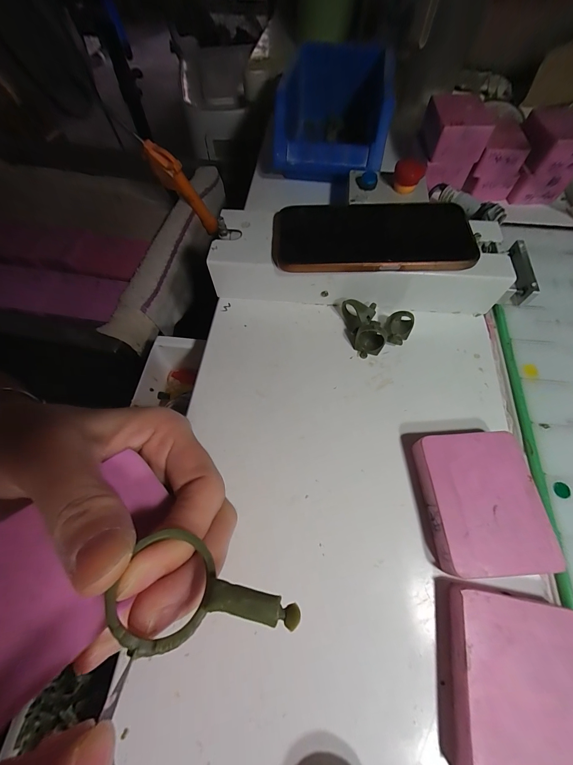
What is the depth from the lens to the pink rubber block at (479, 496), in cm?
20.0
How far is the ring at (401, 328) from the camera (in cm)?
26.0
